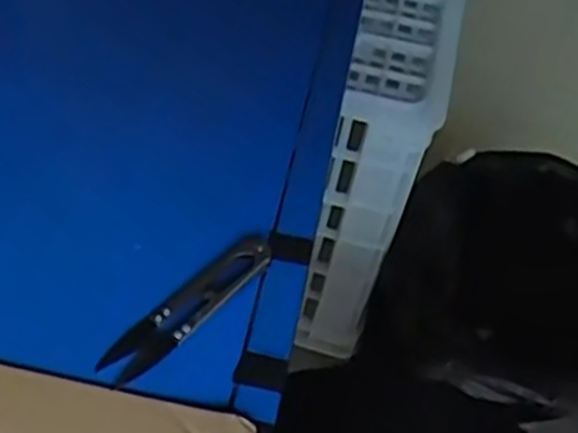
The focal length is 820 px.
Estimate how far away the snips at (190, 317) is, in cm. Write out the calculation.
Edge pixels: (98, 371), (258, 234)
True size ≈ 10.2 cm
Size in the image = sqrt((258 - 98)^2 + (371 - 234)^2) = 211 px
Depth = focal length * true size / size in the image = 820 * 10.2 / 211 = 39.6 cm
